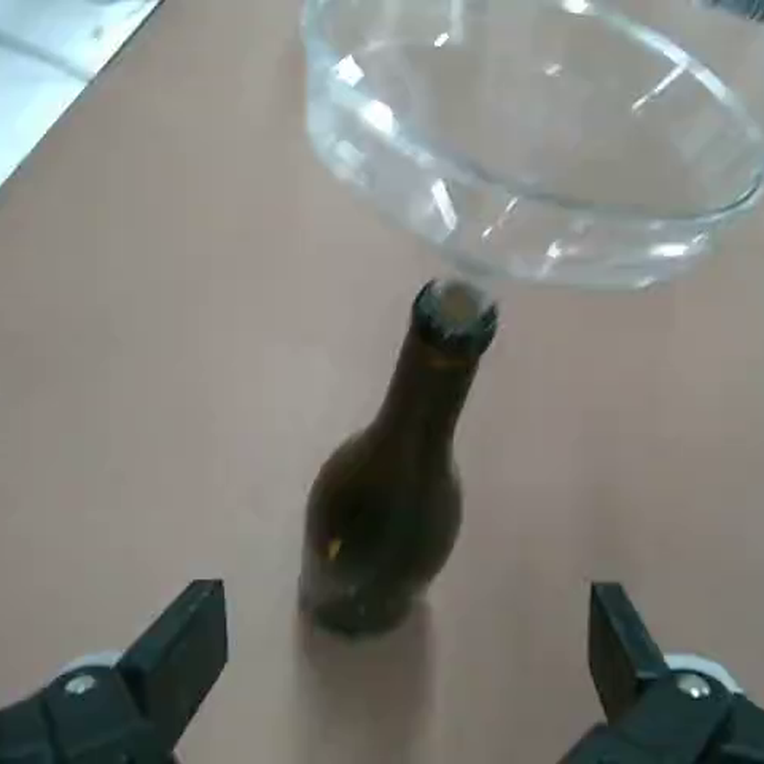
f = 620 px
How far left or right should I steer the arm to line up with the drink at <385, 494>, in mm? Best guess: 21 mm to the left.
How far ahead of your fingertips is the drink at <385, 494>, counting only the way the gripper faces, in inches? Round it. About 5 in along the axis.
